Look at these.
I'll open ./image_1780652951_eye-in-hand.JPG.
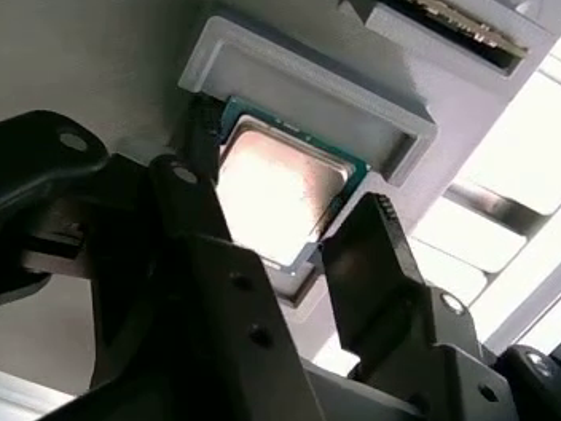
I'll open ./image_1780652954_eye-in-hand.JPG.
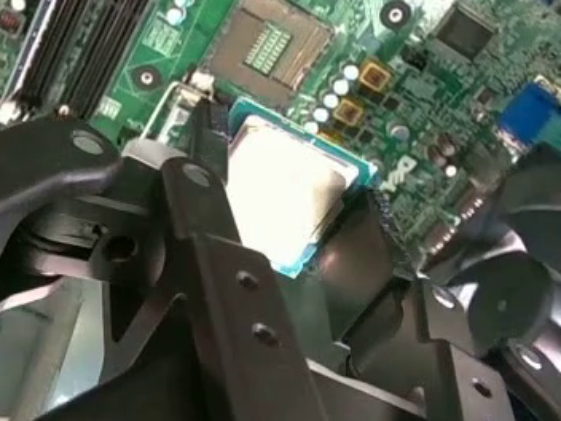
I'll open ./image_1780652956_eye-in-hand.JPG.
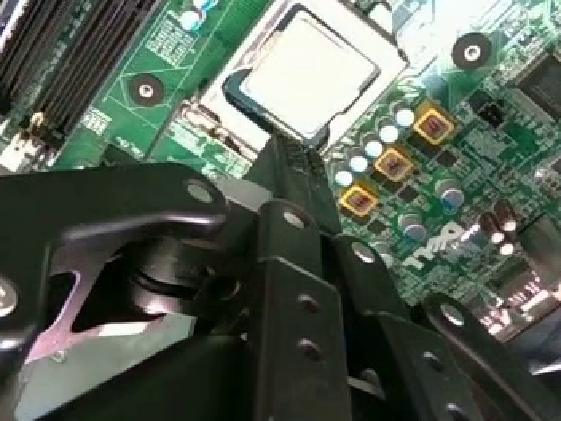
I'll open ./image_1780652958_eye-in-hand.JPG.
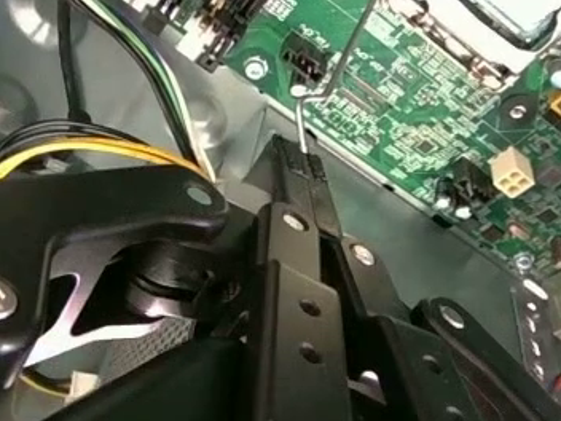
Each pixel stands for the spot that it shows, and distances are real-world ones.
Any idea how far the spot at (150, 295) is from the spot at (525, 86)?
approx. 153 mm
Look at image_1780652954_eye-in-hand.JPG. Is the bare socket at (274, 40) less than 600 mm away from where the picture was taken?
yes
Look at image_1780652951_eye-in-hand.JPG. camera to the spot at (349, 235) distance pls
approx. 152 mm
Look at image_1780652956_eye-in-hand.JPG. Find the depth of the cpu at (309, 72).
approx. 203 mm
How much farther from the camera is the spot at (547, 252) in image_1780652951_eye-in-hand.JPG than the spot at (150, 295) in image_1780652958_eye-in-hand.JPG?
79 mm
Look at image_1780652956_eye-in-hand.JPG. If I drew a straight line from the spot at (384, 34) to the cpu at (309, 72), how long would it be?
approx. 26 mm
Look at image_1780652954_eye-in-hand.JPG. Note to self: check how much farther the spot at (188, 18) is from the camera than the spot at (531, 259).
approx. 38 mm
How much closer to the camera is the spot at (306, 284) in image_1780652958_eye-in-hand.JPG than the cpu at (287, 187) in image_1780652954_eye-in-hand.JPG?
53 mm
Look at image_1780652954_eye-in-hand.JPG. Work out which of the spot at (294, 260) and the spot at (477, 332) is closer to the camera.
the spot at (294, 260)
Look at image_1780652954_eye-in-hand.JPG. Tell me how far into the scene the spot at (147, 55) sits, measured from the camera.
approx. 264 mm
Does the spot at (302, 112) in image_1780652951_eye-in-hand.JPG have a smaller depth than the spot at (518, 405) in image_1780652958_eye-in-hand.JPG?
no
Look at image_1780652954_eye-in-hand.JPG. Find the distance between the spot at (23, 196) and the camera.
approx. 86 mm
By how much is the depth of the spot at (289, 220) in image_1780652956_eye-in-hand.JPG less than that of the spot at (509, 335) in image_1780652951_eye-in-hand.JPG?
83 mm
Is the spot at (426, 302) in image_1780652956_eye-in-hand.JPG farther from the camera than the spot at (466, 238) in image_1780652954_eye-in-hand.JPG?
no
